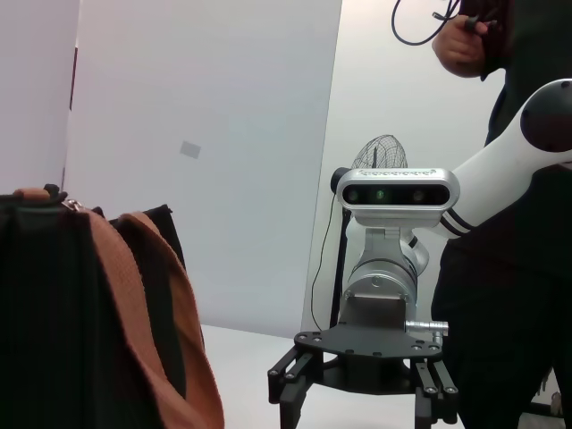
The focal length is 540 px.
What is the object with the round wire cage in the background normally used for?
Circulating air.
distance the person seen at (509, 269) and the fan seen at (380, 152)
1720 millimetres
The person seen at (509, 269) or the fan seen at (380, 152), farther from camera?
the fan
From the viewpoint of this shot, is the spot at pixel (497, 270) under 1100 millimetres away? (yes/no)
yes
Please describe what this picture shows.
A white and silver robotic arm with a camera and a black gripper stands near a black and orange-brown fabric item, with a person in dark clothing behind it and pale panels in the background.
What depth would a depth sensor at the camera report for the spot at pixel (517, 257)?
870 millimetres
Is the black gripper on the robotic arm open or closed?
It is open.
